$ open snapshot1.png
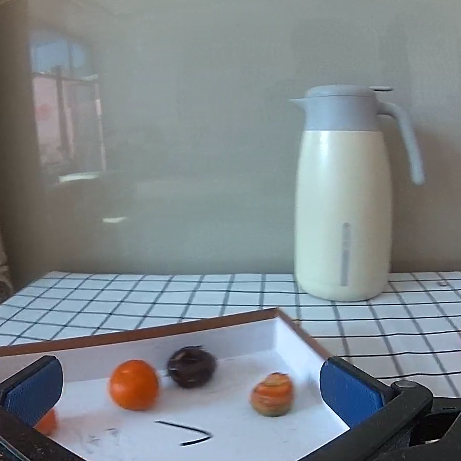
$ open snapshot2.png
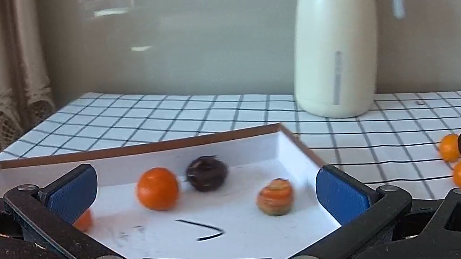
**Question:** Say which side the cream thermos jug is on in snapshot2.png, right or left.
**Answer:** right

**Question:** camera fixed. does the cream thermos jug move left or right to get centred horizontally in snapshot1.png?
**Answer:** left

